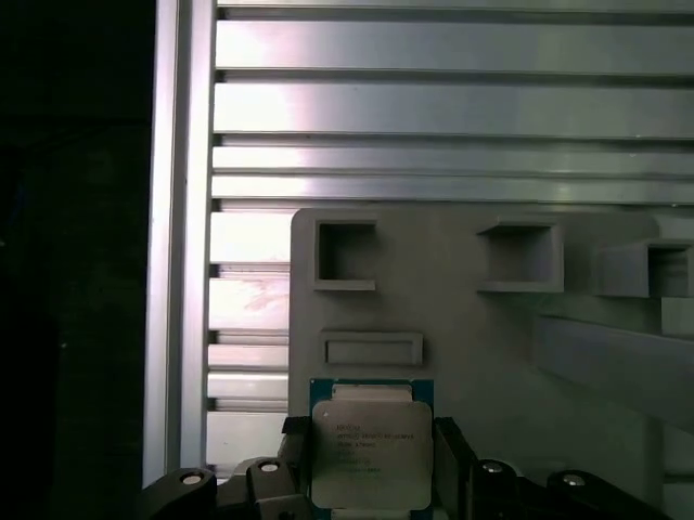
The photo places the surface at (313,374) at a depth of 24.8 centimeters.
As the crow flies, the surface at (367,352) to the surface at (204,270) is 10.8 centimeters.
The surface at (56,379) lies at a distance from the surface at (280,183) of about 112.8 centimeters.
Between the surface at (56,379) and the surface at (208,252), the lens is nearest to the surface at (208,252).
